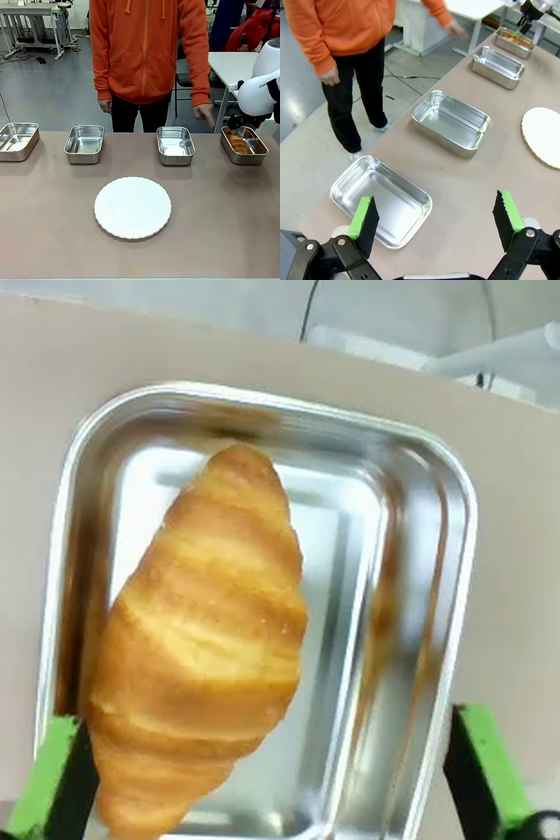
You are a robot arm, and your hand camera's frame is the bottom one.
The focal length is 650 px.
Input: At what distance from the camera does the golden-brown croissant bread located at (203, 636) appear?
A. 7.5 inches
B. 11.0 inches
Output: A. 7.5 inches
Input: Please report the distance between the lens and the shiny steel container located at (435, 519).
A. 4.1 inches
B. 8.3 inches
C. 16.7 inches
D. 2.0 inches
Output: B. 8.3 inches
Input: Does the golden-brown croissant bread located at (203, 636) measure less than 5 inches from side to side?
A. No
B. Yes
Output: B. Yes
